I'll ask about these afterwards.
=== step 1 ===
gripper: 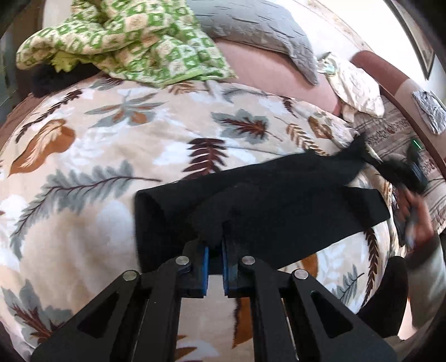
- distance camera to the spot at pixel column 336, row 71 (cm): 54.0
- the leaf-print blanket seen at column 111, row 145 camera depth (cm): 21.1
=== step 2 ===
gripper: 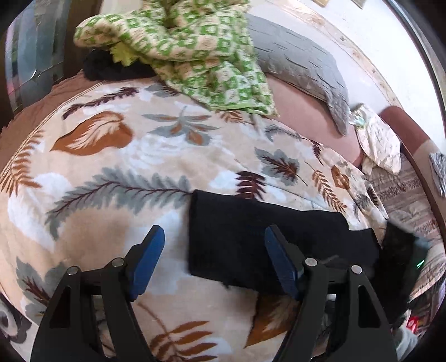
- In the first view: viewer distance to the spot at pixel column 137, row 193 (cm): 18.2
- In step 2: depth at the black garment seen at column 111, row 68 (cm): 34.1
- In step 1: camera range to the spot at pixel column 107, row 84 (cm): 32.1
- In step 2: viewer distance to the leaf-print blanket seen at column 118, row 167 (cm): 21.1
